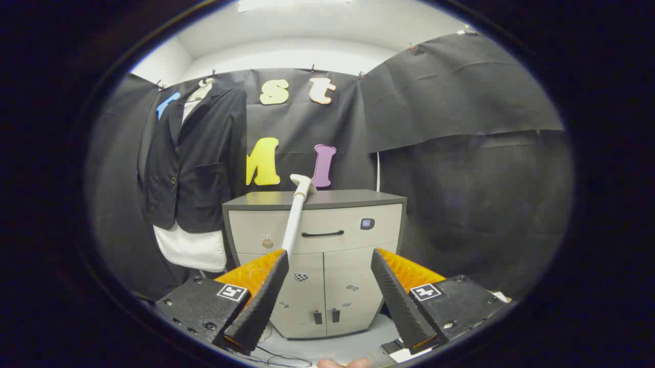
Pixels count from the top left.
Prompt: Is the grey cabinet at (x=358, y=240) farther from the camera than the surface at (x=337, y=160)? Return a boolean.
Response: False

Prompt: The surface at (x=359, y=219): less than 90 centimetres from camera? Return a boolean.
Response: True

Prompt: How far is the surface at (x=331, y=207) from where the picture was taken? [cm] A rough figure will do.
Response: 41 centimetres from the camera.

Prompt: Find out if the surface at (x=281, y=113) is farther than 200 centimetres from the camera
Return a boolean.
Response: False

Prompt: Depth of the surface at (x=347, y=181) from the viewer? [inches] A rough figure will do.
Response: The camera is 41 inches from the surface at (x=347, y=181).

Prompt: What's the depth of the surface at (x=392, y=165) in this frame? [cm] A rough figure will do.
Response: Around 89 centimetres.

